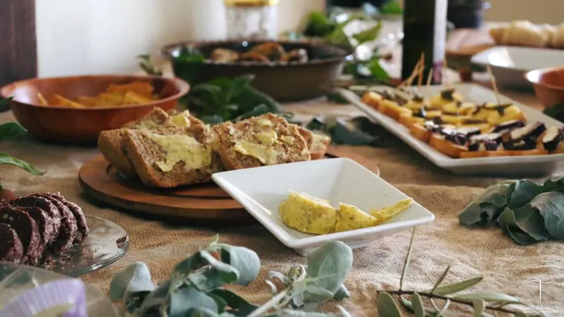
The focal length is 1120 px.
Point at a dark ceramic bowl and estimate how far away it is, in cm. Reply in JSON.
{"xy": [267, 73], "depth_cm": 143.8}
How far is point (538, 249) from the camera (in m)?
0.917
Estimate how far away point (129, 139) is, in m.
1.005
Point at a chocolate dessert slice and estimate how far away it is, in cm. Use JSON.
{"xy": [64, 224], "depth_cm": 86.1}
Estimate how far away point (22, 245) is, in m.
0.825
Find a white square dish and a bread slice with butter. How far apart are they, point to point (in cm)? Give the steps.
White square dish: pixel (320, 186), depth: about 99.7 cm
Bread slice with butter: pixel (146, 122), depth: about 106.2 cm
Difference in the image plane: about 17.2 cm
Depth difference = 106.2 - 99.7 = 6.5 cm
Straight-line distance = sqrt(difference in the image plane^2 + depth difference^2) = sqrt(17.2^2 + 6.5^2) = 18.4 cm
